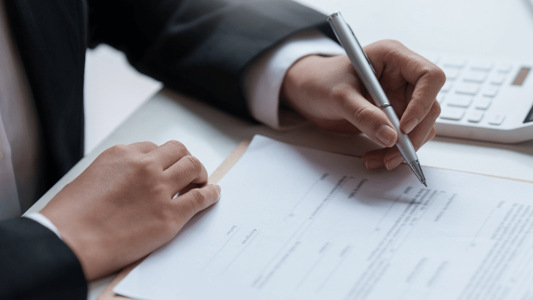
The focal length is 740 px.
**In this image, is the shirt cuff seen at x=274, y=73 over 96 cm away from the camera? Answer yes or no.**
No.

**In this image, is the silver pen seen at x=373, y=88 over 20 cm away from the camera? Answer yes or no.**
Yes.

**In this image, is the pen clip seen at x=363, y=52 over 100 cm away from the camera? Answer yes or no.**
No.

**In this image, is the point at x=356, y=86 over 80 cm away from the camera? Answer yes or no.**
No.

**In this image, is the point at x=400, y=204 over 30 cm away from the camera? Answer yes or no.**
Yes.

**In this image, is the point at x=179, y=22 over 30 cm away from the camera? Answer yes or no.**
Yes.

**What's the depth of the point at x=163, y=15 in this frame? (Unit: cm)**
~60.9 cm.

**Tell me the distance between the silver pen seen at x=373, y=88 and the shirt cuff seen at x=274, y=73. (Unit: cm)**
~10.2 cm.

